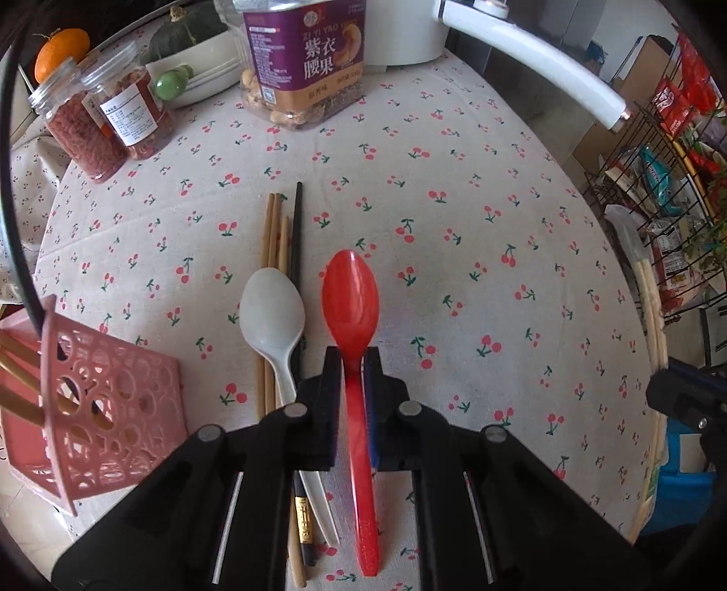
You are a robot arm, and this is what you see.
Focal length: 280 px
> If I'm looking through this camera, how far away is the spot at pixel 383,399?
~8.3 cm
> I'd like to know the distance between the spot at pixel 559,292 and the spot at pixel 555,212.
~7.6 cm
> Which has the larger depth value, the spot at pixel 166,435 or the spot at pixel 559,292?
the spot at pixel 559,292
